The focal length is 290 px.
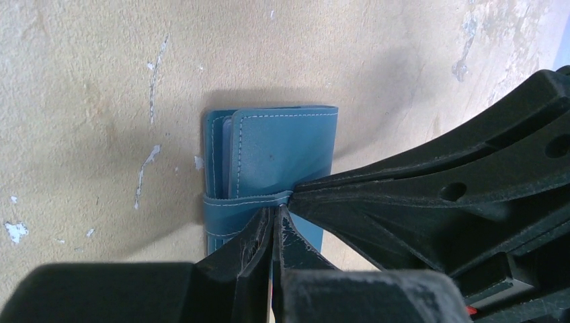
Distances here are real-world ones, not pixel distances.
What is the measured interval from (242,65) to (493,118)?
0.110 metres

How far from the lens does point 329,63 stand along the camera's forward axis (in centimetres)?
17.3

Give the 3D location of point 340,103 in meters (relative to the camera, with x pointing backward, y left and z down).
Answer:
(-0.190, -0.033, -0.040)

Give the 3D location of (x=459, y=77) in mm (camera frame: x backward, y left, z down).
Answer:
(-284, -169, -86)

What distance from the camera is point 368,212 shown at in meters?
0.135

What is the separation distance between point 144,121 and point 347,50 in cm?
12.5

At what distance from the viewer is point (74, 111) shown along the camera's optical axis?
10.4 centimetres

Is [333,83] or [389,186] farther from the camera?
[333,83]

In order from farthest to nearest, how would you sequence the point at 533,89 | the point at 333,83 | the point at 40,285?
the point at 333,83, the point at 533,89, the point at 40,285

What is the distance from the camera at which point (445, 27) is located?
24.1cm

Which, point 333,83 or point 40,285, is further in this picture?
point 333,83

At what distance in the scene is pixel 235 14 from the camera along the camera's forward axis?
130 mm

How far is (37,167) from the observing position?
0.102 m

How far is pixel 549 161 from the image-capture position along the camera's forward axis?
8.6 cm

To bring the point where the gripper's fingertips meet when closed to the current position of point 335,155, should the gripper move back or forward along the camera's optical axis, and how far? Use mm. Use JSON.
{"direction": "forward", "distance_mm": 54}

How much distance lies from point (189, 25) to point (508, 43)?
1.241ft

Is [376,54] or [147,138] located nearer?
[147,138]

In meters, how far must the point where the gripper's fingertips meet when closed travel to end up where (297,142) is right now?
0.038

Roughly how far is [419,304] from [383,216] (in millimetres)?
108

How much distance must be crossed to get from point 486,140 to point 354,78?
10.0 cm

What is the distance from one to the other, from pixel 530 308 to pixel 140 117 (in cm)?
16.8

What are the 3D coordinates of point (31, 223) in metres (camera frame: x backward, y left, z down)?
(-0.106, 0.096, 0.022)

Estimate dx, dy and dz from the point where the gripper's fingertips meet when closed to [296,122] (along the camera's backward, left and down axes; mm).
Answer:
(-1, -11, -47)

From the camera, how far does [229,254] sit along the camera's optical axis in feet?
0.272

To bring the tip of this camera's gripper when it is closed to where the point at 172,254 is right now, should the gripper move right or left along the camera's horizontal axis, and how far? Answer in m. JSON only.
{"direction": "left", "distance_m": 0.052}

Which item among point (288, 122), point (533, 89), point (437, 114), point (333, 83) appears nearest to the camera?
point (533, 89)

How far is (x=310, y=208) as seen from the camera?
146 millimetres
